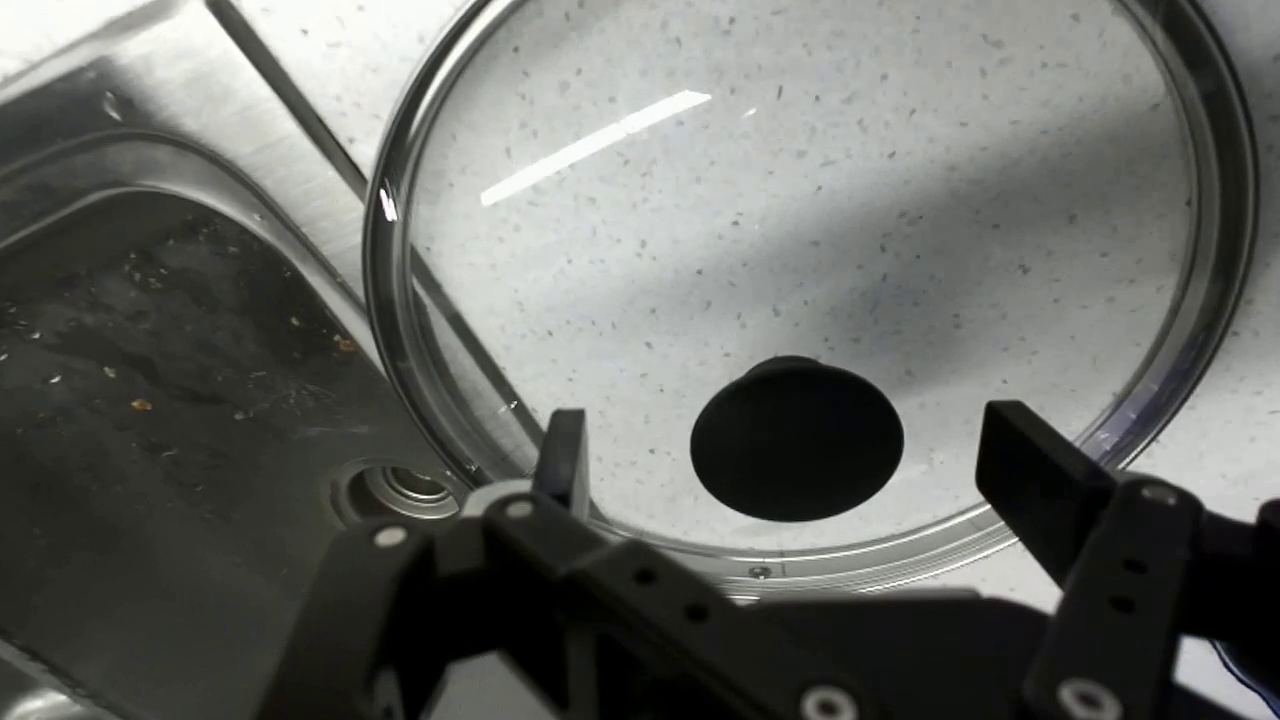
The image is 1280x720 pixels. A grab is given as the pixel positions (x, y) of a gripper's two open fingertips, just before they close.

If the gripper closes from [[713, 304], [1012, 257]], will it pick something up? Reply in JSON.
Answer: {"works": false, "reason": "slips"}

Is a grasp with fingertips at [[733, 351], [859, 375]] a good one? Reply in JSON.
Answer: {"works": false, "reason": "too_narrow"}

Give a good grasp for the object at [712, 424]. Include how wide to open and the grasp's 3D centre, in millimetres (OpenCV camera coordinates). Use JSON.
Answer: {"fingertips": [[659, 398], [924, 369]], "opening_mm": 80, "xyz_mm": [43, 10, 224]}

